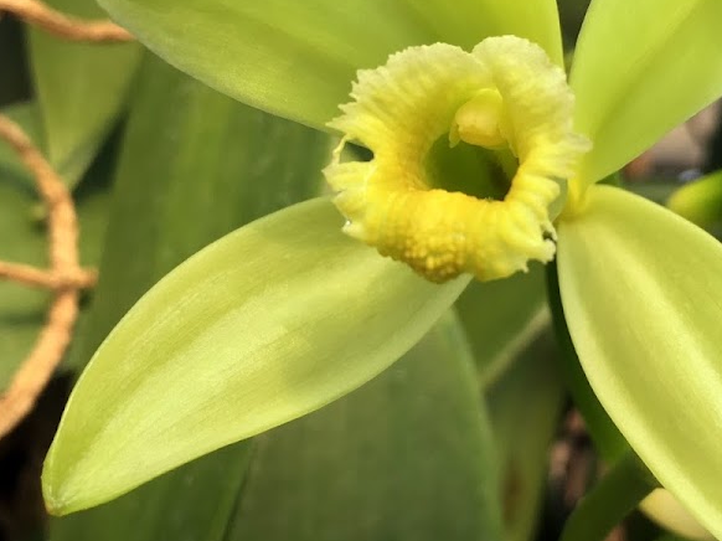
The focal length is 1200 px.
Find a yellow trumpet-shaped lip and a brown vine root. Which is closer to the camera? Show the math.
Yellow trumpet-shaped lip: at (454, 116), depth ≈ 13.5 cm
Brown vine root: at (57, 313), depth ≈ 17.7 cm
Depths: 13.5 < 17.7
Answer: yellow trumpet-shaped lip
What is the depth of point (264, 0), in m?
0.128
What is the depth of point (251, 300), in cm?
13.0
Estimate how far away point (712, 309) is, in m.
0.122
